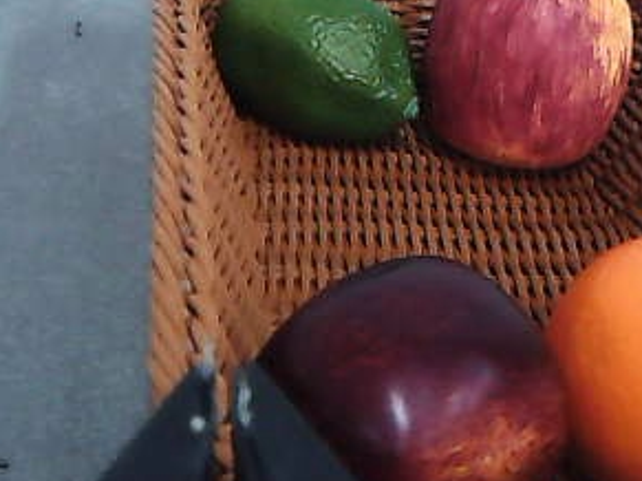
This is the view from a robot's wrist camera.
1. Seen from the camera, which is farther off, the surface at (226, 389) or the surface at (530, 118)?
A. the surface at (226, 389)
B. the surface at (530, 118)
B
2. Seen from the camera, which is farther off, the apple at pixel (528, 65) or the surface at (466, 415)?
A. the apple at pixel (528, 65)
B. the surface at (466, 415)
A
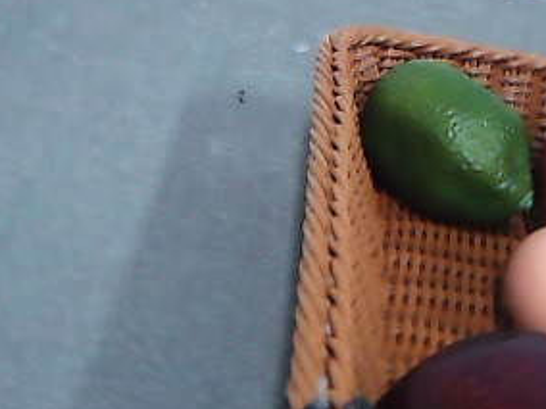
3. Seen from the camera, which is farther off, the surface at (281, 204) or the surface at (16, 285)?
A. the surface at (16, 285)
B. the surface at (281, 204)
B
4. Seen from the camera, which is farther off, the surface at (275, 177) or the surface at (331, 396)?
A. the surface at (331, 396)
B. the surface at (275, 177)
B
